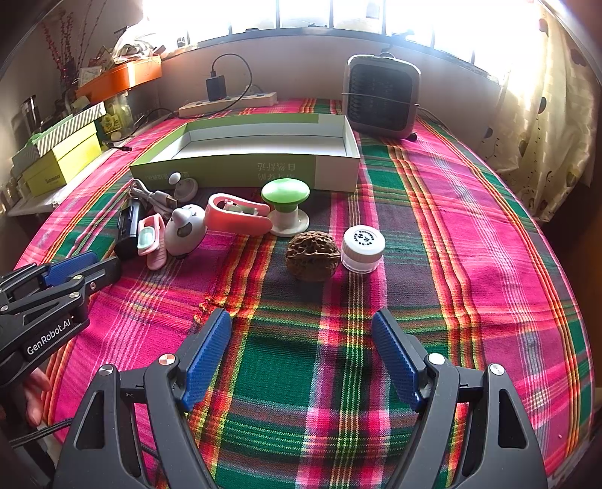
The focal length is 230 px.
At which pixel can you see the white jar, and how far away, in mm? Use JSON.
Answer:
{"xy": [363, 248], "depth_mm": 133}

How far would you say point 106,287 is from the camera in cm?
13.1

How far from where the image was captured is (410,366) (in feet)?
0.218

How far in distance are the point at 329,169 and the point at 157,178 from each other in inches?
6.95

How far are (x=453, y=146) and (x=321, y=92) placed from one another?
37.7 centimetres

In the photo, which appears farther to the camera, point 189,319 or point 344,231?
point 344,231

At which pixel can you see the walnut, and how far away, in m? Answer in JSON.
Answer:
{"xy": [312, 256], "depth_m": 0.123}

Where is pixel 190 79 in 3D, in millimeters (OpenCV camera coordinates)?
(-323, -511, 487)

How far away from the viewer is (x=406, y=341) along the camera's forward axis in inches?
3.13

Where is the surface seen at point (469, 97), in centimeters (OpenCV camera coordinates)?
(49.8, -45.4, 41.9)

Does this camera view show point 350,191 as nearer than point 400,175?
Yes

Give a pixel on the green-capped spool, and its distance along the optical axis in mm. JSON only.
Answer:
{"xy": [286, 207], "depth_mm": 155}

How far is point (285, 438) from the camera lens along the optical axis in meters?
0.079

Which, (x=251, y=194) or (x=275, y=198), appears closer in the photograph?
(x=275, y=198)

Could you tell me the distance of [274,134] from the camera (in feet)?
0.981

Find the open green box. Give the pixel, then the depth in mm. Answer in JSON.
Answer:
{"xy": [335, 171], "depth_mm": 186}

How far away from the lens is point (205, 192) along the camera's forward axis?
207mm

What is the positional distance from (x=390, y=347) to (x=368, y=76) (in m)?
0.344

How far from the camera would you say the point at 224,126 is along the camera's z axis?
0.293 m

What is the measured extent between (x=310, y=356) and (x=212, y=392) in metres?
0.053

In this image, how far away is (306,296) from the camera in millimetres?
133
